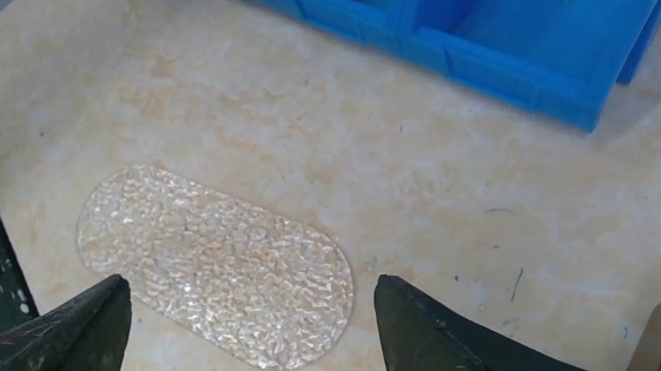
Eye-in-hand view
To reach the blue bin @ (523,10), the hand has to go right.
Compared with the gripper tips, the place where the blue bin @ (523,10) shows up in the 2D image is higher.
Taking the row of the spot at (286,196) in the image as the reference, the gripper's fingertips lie below it.
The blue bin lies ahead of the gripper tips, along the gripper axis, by 317 mm.
